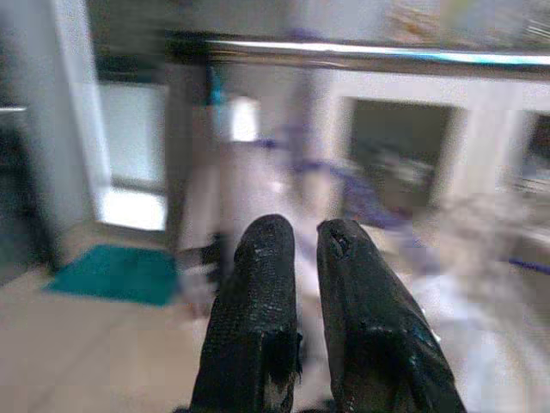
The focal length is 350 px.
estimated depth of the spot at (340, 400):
2.7 inches
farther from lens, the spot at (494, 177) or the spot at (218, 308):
The spot at (494, 177)
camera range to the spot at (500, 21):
36.7 inches
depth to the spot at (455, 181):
33.5 inches
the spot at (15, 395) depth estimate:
34.0 inches
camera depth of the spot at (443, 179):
34.4 inches
